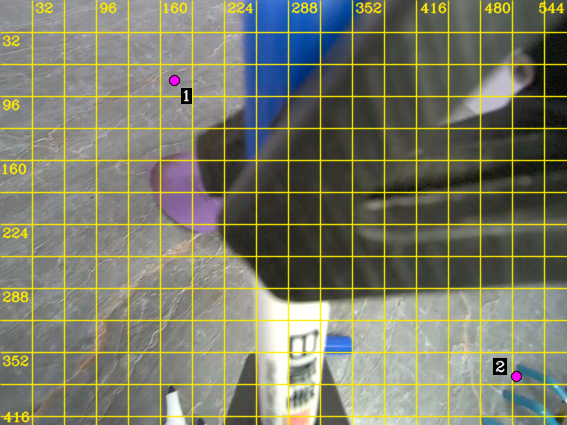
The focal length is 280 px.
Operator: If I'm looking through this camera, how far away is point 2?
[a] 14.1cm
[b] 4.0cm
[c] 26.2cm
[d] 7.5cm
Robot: c
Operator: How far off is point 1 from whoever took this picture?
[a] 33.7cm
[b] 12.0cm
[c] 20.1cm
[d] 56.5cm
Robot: a
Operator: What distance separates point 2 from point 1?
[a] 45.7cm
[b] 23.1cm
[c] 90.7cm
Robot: a
